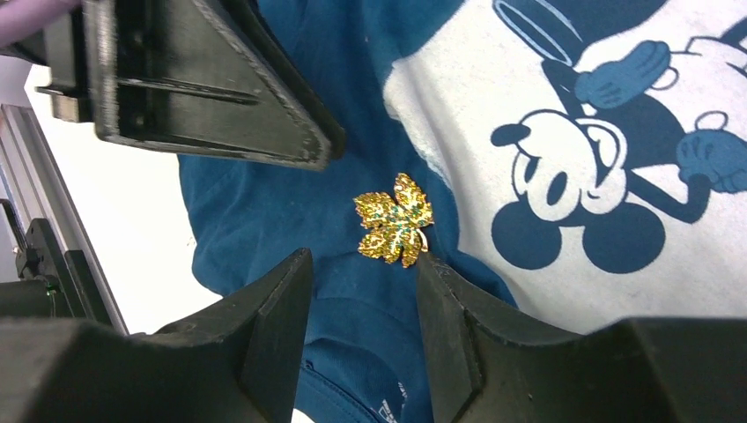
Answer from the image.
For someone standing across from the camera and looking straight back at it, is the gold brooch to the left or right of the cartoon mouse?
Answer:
Right
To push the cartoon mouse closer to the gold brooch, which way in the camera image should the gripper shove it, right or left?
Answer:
Left
